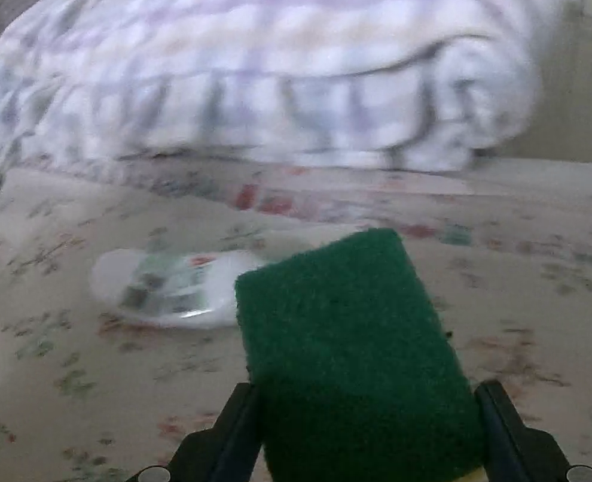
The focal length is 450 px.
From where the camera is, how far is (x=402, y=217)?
0.909 feet

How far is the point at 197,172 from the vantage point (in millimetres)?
339

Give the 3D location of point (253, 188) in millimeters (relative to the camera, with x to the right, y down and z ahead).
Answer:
(-31, -37, 320)

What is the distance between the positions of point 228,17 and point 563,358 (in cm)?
29.5

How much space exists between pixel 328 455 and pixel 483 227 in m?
0.22

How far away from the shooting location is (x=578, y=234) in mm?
246

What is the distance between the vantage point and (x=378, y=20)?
233 mm

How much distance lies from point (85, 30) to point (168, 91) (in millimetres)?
208

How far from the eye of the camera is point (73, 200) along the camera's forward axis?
13.71 inches

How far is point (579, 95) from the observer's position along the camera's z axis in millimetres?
1449

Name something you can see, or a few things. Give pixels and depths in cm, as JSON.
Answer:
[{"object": "white plastic bottle", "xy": [171, 287], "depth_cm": 23.1}, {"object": "green scouring sponge", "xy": [351, 347], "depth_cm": 9.7}, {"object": "folded checked quilt", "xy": [261, 48], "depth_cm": 27.1}]

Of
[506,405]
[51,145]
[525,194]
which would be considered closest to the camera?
[506,405]

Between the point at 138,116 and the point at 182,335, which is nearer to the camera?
the point at 182,335

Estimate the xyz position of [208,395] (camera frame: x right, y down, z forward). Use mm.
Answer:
(-43, 71, 198)

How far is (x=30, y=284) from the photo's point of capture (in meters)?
0.28

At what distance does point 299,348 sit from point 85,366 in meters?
0.17

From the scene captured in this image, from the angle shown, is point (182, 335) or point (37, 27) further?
point (37, 27)

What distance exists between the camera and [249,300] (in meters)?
0.11
